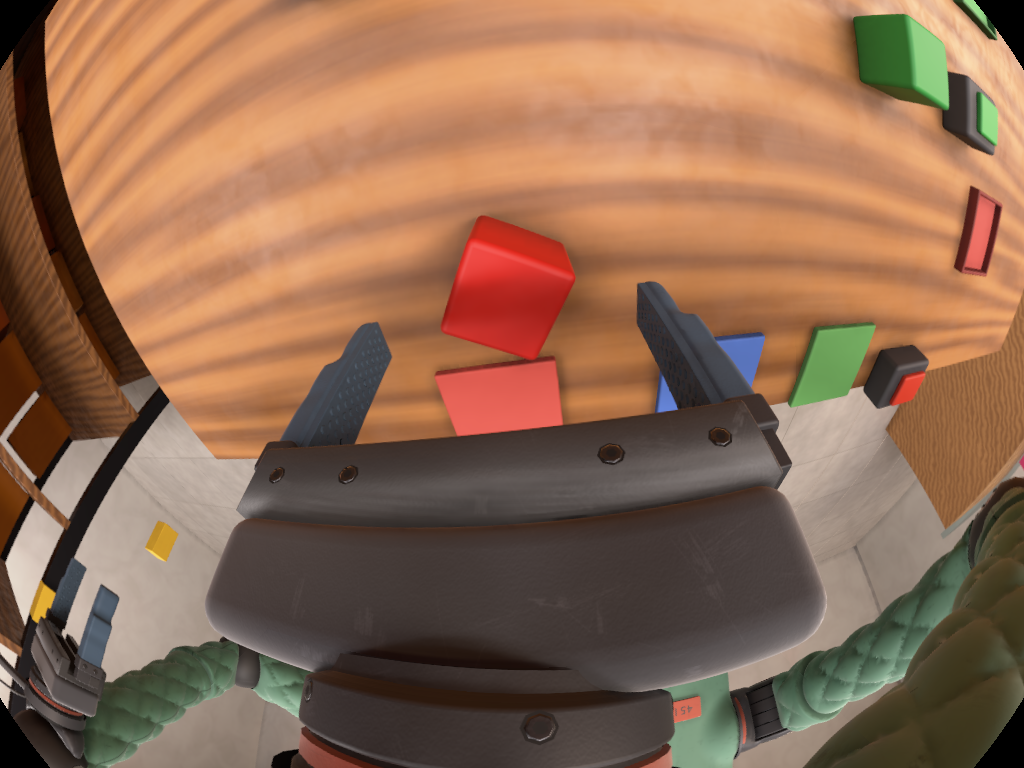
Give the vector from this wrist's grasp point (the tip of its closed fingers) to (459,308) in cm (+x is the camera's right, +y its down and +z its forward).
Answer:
(-2.3, -1.0, 2.4)

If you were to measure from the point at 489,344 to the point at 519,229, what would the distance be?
0.069 m

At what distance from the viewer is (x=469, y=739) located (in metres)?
0.023

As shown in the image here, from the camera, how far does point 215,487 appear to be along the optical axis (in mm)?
1940

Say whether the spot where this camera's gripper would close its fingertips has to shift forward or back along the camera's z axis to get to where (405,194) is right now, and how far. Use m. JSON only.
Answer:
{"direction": "forward", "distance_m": 0.036}

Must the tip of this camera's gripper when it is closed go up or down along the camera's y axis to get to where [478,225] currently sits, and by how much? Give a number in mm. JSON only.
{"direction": "up", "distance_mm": 54}

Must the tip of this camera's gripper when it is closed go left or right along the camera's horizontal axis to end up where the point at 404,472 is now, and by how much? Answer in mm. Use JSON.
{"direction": "left", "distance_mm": 18}

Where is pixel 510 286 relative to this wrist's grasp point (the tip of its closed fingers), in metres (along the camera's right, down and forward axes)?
(0.002, -0.019, 0.017)

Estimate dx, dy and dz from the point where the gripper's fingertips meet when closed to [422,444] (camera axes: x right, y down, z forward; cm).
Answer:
(-1.5, 3.9, -8.1)

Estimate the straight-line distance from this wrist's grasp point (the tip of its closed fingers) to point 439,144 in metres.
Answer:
0.113

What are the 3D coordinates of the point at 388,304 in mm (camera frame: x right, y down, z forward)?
(-84, -54, 233)

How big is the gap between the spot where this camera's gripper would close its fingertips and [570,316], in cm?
9.9

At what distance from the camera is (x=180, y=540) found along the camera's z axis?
2.535m

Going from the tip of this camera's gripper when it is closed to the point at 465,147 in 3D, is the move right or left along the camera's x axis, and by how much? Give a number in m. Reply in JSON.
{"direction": "left", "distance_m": 0.023}

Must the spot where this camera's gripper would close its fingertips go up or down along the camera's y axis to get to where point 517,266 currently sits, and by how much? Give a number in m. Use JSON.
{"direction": "up", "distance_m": 0.027}

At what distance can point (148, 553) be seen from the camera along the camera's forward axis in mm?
2052

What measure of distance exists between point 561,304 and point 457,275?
0.052 meters

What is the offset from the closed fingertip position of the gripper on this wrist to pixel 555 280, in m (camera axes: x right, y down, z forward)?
(0.023, -0.022, 0.014)

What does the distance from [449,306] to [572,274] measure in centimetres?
6.2

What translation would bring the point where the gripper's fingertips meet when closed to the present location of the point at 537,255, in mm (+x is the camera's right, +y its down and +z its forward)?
(15, -34, 15)
